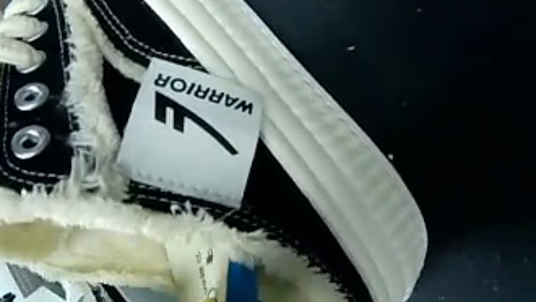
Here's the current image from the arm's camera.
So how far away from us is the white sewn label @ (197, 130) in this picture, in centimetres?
9.1 centimetres.
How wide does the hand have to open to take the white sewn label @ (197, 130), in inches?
1.4 inches.
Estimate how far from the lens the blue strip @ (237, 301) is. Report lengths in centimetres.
9.4 centimetres.
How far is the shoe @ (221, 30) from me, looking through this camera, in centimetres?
10.5 centimetres.
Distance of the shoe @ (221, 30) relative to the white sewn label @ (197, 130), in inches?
1.5 inches.
